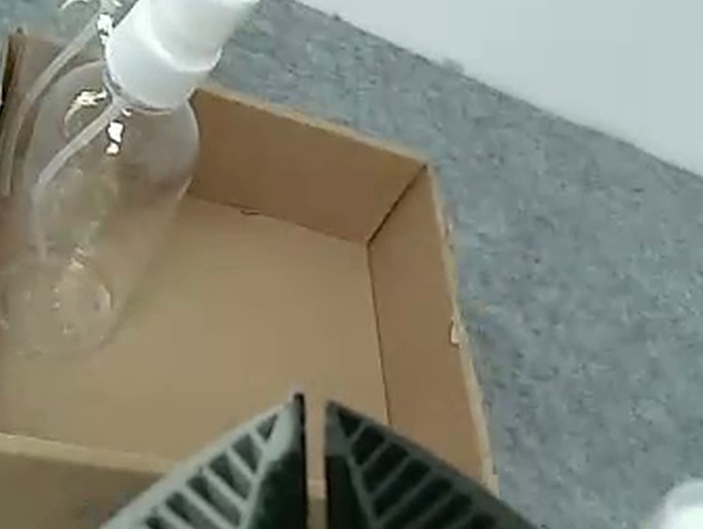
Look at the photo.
> Is the point at column 321, row 282 further away from the camera than the point at column 404, row 67? Write 1 for yes and 0 for no.
0
> Say whether the point at column 387, row 334 sits closer to the lens than the point at column 552, row 190 does. Write 1 for yes and 0 for no.
1
> What depth does the camera see the point at column 377, row 7 at?
56.4 cm.
> What's the 3D distance the point at column 184, row 13 to the point at column 377, row 7?
31.0 cm.
